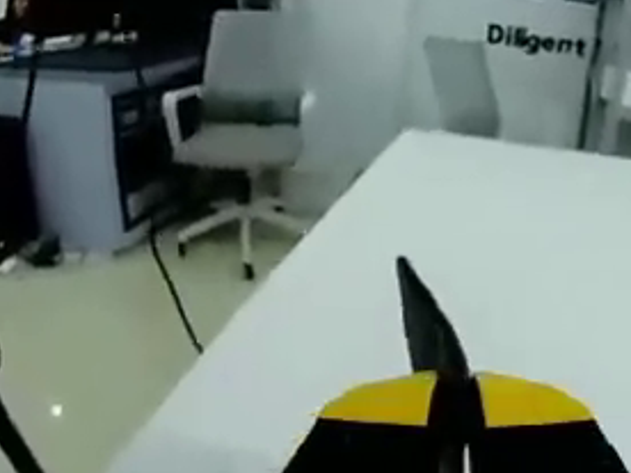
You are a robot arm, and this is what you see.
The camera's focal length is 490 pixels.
A string stretched from the point at (346,378) to the point at (339,69) would measure 2.10 meters.
Of the point at (533,202) and the point at (273,245), nearest the camera position is the point at (533,202).
As the crow flies, the point at (533,202) to the point at (206,113) is 1.59 meters.
The depth at the point at (563,147) is 2.24 meters.
Comparing the point at (346,378) with the point at (366,126), the nearer to the camera is the point at (346,378).
